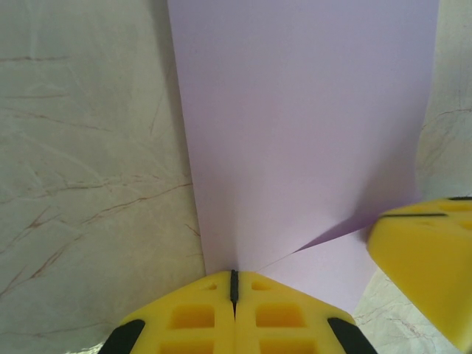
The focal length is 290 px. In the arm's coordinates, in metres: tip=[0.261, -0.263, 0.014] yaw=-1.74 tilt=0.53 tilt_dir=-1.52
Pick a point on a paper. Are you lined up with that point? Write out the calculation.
Paper: pixel (302, 125)
Where the gripper would land: (232, 284)
Gap right in the picture ≈ 0.023 m
Gap up in the picture ≈ 0.050 m
Picture right, in the arm's axes = (cos(yaw), sin(yaw)) = (cos(-1.74), sin(-1.74)) = (-0.168, -0.986)
Picture up, in the arm's axes = (-sin(yaw), cos(yaw)) = (0.986, -0.168)
Move = gap right × picture right + gap up × picture up = 0.023 × (-0.168, -0.986) + 0.050 × (0.986, -0.168) = (0.045, -0.031) m
Goal = tip + move = (0.261, -0.263) + (0.045, -0.031) = (0.306, -0.294) m
Distance to move = √(0.045² + (-0.031)²) = 0.055 m
Lined up (within 0.02 m)? 0.055 ≥ 0.02, so no
